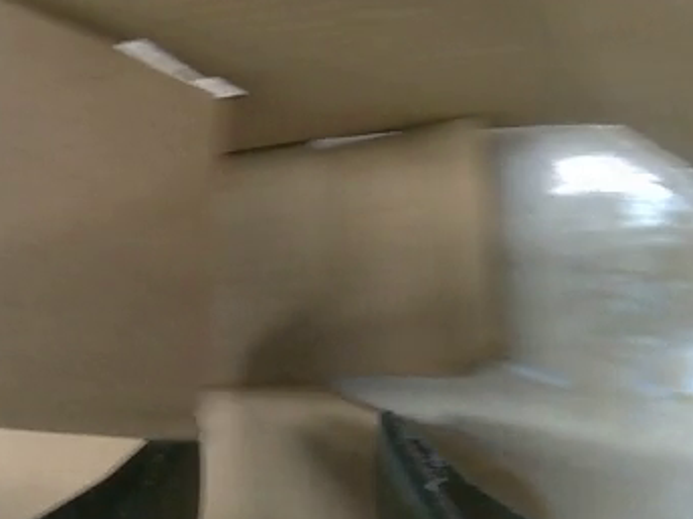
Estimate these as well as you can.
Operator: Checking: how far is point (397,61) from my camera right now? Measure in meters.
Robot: 0.12
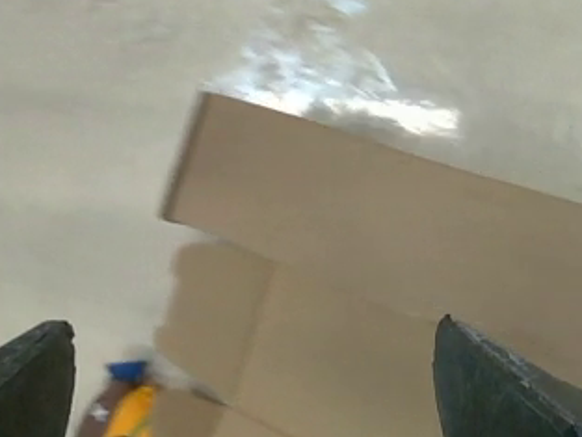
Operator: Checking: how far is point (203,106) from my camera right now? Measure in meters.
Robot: 0.28
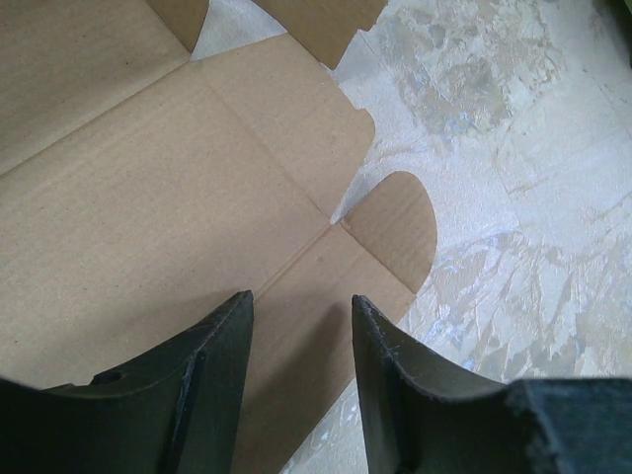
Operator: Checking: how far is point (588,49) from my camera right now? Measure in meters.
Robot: 0.27
